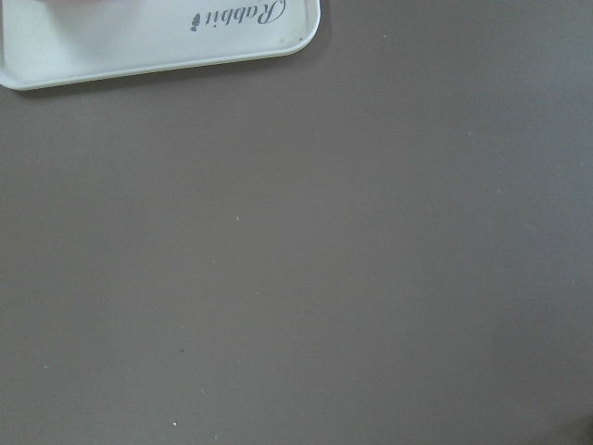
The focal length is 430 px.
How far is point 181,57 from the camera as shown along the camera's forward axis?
38.0cm

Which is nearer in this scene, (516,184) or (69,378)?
(516,184)

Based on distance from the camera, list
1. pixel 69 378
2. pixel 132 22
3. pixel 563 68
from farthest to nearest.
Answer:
1. pixel 69 378
2. pixel 132 22
3. pixel 563 68

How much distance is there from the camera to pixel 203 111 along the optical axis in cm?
38.5

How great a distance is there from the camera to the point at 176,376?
0.400 m

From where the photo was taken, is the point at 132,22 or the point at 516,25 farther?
the point at 132,22

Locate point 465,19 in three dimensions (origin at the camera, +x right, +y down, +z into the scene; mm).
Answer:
(142, -173, 362)

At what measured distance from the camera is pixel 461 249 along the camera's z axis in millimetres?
372

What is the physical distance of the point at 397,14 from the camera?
0.367 metres

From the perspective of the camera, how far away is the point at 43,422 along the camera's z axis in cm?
41.4

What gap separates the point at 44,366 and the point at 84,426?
0.069 metres

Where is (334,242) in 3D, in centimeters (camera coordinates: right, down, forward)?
(3.4, 1.5, 38.1)

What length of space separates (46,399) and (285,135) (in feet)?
1.111

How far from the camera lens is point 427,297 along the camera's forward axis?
376mm

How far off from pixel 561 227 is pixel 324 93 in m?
0.231

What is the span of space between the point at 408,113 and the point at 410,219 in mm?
91

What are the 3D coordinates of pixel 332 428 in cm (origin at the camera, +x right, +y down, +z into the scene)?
(3.2, 18.4, 39.0)

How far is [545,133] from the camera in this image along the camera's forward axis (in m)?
0.361

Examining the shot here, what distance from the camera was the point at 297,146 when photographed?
1.245 feet

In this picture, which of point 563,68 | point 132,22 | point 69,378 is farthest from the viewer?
point 69,378

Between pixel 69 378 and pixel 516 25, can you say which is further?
pixel 69 378

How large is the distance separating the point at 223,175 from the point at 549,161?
0.279m

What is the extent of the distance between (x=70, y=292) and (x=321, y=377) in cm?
24.6
